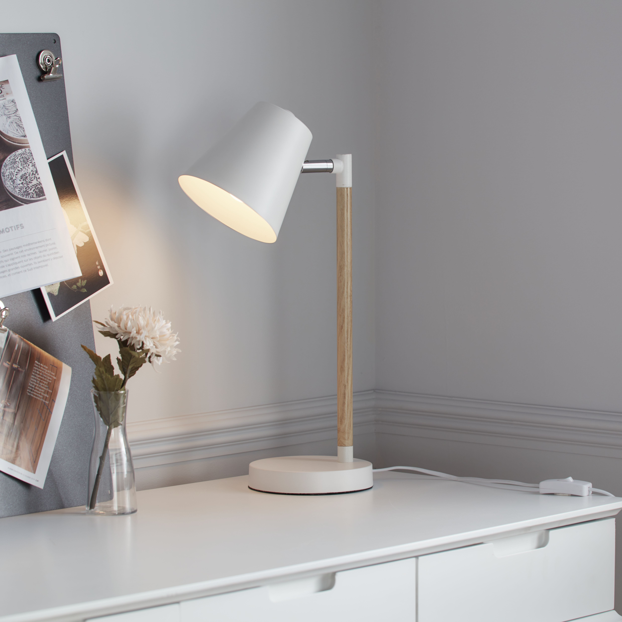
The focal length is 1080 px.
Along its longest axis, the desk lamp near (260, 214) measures 45.9 cm.
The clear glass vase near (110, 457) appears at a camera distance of 118.8 cm.
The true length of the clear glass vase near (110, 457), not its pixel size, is 13.4 cm.
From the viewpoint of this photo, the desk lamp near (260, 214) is 117.5 cm away.
